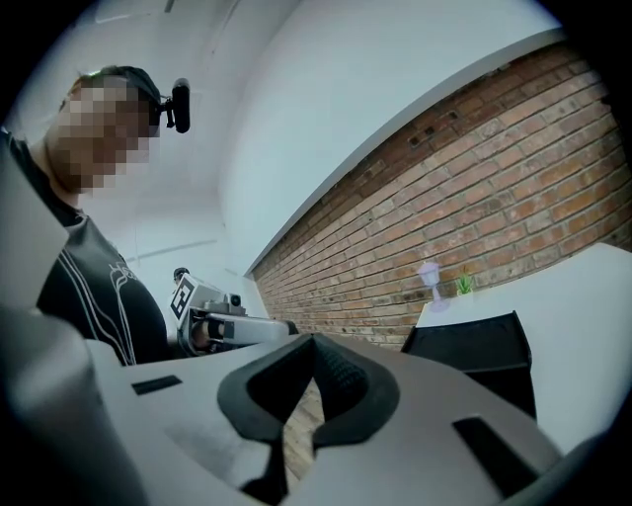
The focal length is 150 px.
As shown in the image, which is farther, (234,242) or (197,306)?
(234,242)

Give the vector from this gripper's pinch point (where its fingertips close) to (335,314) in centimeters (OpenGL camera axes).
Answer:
(12.9, -34.8, -87.0)

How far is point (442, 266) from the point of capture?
47.3 cm

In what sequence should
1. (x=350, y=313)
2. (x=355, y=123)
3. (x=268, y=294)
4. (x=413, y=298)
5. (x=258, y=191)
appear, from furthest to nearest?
1. (x=268, y=294)
2. (x=258, y=191)
3. (x=350, y=313)
4. (x=413, y=298)
5. (x=355, y=123)

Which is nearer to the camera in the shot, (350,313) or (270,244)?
(350,313)

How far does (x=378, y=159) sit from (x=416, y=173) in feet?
0.574

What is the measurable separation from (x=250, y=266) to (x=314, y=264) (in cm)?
92.9

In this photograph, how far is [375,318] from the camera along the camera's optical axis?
75.0 cm

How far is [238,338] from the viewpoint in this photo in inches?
5.45

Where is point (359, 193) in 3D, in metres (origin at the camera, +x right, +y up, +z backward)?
(0.202, 0.299, -0.663)

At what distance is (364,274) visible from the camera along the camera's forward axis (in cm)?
74.5

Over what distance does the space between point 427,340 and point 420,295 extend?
0.361m

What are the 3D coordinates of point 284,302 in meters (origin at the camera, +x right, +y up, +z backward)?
(-0.335, -0.483, -1.484)

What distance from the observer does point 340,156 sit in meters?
0.537

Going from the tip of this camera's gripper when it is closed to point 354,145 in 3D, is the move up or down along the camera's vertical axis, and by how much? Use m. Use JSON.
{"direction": "up", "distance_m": 0.473}

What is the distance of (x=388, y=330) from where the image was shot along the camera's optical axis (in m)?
0.703

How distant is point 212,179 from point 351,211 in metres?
2.457

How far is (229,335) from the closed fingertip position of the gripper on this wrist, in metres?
0.101

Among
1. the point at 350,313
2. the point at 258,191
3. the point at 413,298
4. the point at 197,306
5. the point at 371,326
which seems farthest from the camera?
the point at 258,191

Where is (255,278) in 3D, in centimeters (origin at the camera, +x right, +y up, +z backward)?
(-86.8, -30.9, -198.8)

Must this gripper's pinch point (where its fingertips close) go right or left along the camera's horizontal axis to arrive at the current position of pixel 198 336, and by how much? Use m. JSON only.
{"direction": "left", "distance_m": 0.143}

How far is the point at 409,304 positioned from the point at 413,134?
2.351ft

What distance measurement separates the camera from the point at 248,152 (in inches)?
42.59

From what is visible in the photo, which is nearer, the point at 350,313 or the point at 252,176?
the point at 350,313

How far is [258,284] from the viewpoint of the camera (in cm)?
195.6

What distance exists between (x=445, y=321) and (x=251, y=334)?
538mm

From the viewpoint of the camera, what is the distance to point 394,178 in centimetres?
53.4
